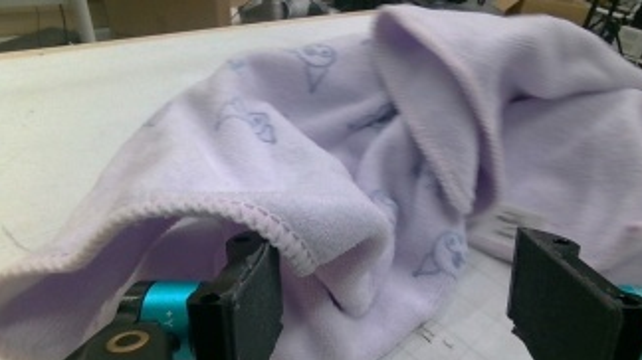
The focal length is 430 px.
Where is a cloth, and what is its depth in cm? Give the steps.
Location: (349, 143)
Endpoints: (288, 50), (387, 350)
Size in the image = sqrt((387 - 288)^2 + (350 - 50)^2) = 316 px
Real size ≈ 12.4 cm
Depth = focal length * real size / size in the image = 430 * 12.4 / 316 = 16.9 cm
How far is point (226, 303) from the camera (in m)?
0.068
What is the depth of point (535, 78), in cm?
19.5
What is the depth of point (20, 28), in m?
1.803
